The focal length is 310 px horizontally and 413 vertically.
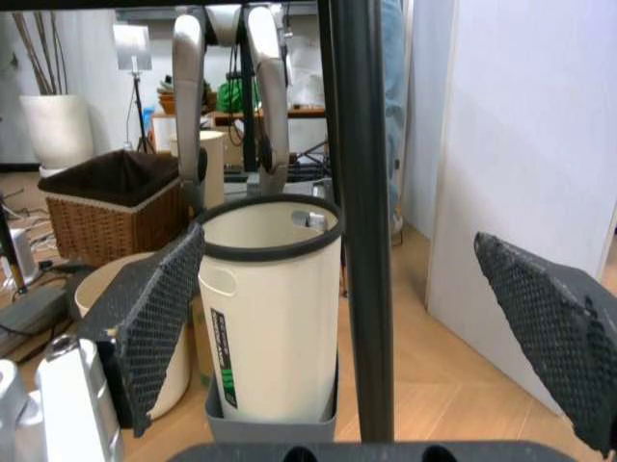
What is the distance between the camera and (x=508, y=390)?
79.2 cm

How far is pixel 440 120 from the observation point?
1.346 meters

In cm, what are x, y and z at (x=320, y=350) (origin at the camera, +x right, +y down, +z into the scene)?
(2.0, 12.2, 43.8)

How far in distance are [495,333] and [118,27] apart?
2.347m

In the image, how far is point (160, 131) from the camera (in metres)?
2.283

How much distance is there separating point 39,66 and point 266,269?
2.923m

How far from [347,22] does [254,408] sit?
38.1 cm

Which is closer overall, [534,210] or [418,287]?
[534,210]

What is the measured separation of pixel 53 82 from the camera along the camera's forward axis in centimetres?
244.1

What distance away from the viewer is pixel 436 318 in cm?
102.6

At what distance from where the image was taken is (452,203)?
0.905 m

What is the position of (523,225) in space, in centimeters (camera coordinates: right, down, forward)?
(51.5, -1.6, 73.6)

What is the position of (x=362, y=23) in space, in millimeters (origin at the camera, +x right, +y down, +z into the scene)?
(49, -139, 273)

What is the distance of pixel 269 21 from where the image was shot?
1.007 m

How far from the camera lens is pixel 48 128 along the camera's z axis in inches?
89.40

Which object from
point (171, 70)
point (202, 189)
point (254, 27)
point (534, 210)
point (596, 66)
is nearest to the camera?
point (596, 66)

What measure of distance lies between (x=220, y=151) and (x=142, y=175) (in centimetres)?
34.7

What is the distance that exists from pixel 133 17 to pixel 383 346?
2.799 metres

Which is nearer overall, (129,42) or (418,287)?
(418,287)

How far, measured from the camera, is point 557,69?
63.4 cm

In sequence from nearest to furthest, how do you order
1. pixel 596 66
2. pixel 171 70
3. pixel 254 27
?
pixel 596 66 → pixel 254 27 → pixel 171 70

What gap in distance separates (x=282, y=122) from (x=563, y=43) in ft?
2.335

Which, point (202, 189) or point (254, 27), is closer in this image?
point (254, 27)
